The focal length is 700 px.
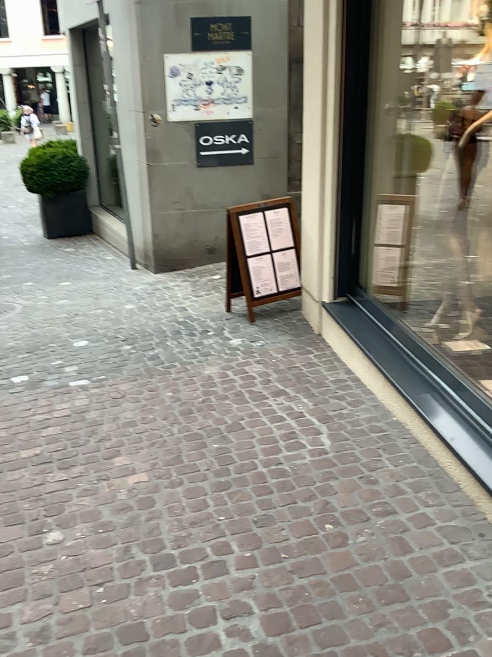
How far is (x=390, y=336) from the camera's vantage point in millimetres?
3881

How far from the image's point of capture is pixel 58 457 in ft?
11.1

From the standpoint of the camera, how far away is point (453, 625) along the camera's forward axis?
2095 millimetres

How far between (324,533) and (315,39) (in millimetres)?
2969

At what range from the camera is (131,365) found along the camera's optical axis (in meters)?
4.59

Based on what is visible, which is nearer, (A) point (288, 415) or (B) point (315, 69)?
(A) point (288, 415)

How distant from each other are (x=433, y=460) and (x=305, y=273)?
81.9 inches

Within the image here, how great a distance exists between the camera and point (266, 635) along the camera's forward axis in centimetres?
211

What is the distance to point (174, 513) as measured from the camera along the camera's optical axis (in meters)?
2.81

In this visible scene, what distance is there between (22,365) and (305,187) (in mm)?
2232

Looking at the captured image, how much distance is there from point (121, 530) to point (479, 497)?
4.58ft

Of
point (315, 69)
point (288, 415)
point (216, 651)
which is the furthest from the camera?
point (315, 69)

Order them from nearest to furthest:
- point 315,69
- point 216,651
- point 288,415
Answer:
point 216,651
point 288,415
point 315,69

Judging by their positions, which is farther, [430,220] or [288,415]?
[430,220]

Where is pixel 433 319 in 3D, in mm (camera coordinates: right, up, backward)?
(1047, 49, -3946)

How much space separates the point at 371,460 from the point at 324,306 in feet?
5.81

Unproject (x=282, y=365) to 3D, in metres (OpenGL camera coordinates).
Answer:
(0.23, -0.23, -4.38)

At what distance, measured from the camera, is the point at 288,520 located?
2707 mm

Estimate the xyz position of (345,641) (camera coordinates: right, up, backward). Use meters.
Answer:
(0.29, -0.93, -2.06)

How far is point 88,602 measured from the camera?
2.30 meters

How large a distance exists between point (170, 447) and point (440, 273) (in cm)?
219

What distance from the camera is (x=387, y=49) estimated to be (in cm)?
417

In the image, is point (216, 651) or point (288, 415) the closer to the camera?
point (216, 651)
